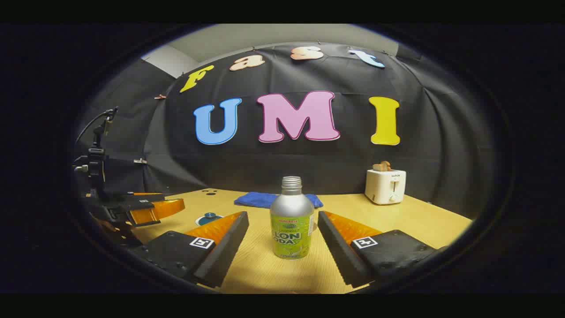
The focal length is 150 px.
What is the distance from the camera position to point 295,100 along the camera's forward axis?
0.583 metres

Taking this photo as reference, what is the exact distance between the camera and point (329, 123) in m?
0.573

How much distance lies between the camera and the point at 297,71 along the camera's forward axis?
56.5cm

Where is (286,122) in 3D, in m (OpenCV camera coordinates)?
(0.015, -0.205, 0.604)

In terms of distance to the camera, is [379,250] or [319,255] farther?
[319,255]

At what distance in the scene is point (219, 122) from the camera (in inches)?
25.19

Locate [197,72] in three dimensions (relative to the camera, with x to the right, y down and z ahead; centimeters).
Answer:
(-58.5, -69.6, 61.1)

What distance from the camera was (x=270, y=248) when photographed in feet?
0.834

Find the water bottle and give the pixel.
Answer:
(291, 219)

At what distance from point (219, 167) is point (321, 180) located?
0.539m

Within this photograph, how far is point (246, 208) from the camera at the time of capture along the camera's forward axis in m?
0.519

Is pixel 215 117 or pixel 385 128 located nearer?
pixel 385 128

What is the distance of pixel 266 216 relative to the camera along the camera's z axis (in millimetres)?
444

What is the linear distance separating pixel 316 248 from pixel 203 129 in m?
0.752

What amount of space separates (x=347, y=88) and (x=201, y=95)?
0.785 m

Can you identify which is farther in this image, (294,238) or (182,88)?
(182,88)

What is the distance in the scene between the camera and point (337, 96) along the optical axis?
545mm

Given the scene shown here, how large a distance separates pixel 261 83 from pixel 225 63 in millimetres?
354
